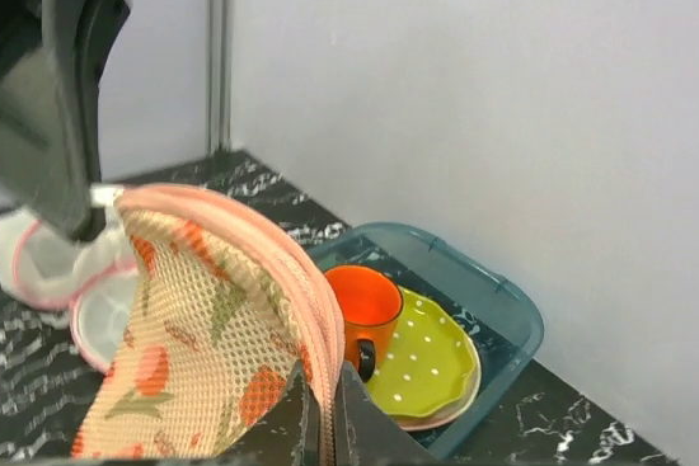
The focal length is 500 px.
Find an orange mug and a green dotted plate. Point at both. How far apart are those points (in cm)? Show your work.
Orange mug: pixel (370, 300), depth ≈ 49.3 cm
Green dotted plate: pixel (423, 373), depth ≈ 53.5 cm
Offset across the image ≈ 9.9 cm
Depth offset = 53.5 - 49.3 = 4.2 cm
Total distance = √(offset across the image² + depth offset²) = √(9.9² + 4.2²) = 10.8 cm
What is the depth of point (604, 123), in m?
0.461
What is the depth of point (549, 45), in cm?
46.8
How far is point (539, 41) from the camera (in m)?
0.473
